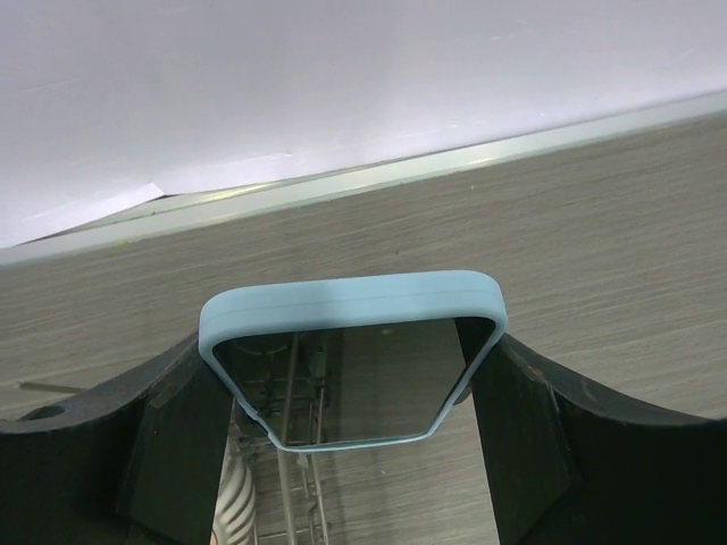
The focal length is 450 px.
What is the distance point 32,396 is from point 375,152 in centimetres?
41.8

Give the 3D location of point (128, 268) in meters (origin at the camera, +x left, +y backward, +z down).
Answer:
(0.245, -0.461, -0.007)

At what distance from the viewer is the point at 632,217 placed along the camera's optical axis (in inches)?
16.73

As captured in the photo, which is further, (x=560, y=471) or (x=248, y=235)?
(x=248, y=235)

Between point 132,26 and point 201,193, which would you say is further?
point 201,193

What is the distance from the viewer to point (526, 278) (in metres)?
0.42

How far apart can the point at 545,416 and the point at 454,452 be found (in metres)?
0.32

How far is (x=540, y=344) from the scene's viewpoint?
1.295ft

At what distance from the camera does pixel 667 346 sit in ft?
1.26

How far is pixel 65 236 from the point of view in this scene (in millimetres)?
499

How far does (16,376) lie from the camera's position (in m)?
0.43

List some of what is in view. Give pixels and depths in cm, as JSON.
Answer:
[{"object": "phone", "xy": [352, 312], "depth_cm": 9.8}]

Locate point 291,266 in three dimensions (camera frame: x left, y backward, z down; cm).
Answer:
(7.3, -44.4, -0.8)

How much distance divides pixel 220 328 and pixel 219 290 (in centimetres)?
36.3

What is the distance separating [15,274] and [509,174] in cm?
53.6

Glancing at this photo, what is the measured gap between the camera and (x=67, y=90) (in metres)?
0.34

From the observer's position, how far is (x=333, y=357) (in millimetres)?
116

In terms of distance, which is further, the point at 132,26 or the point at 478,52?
the point at 478,52
